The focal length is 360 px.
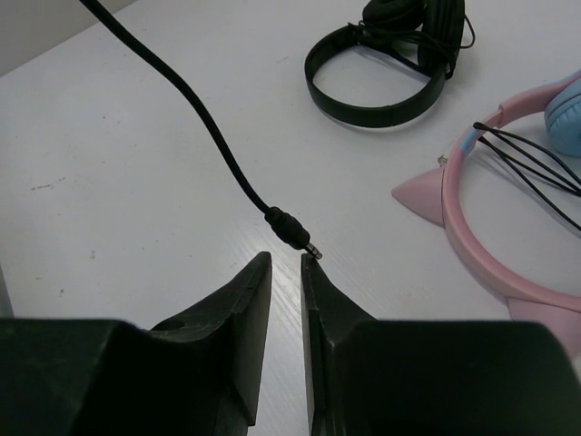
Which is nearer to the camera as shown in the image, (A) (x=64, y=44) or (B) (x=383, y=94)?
(B) (x=383, y=94)

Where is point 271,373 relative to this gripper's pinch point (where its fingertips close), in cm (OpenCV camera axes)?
(-1.3, 9.6, 10.8)

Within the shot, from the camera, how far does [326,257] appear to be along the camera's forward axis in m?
0.294

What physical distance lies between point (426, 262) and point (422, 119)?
0.149m

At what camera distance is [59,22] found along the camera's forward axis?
519mm

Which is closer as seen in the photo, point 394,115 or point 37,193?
point 394,115

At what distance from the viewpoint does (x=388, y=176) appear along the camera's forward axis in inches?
12.66

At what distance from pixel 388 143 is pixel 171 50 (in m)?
0.329

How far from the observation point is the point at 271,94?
0.400 metres

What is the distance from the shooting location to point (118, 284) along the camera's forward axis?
1.035 ft

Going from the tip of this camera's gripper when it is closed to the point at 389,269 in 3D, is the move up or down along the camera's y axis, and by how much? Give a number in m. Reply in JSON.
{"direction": "down", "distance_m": 0.023}

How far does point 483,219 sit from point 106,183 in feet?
1.205

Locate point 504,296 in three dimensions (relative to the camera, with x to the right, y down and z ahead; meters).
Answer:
(0.146, 0.057, 0.250)

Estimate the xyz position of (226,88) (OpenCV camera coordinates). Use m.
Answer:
(-0.085, -0.150, 0.419)

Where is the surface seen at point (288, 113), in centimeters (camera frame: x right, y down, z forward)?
(-1.1, -11.0, 38.2)

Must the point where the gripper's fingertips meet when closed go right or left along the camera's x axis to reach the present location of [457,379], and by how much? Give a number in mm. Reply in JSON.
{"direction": "right", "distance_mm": 19}

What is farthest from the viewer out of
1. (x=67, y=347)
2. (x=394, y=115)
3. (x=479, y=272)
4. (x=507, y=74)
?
(x=507, y=74)

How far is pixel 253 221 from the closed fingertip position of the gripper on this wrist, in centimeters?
17.8

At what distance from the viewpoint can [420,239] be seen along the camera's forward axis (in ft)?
0.944

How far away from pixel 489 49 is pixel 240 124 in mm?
280

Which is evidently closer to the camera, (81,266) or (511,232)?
(511,232)

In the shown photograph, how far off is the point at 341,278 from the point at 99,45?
0.497 meters

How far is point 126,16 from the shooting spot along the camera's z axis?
0.540 m

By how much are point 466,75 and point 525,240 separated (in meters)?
0.189

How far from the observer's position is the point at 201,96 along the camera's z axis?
0.419 m

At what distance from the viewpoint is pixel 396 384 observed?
0.098ft

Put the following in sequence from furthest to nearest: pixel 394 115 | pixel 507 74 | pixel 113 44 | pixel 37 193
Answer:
pixel 113 44 → pixel 37 193 → pixel 507 74 → pixel 394 115
